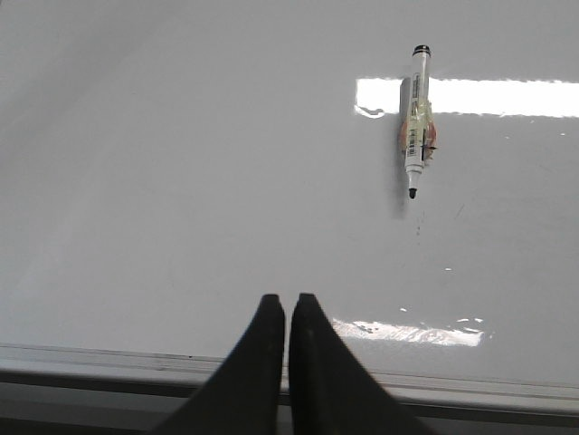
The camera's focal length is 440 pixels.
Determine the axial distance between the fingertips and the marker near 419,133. 0.256 m
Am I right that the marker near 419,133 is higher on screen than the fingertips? yes
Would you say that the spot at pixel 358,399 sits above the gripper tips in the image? no
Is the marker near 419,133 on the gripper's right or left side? right
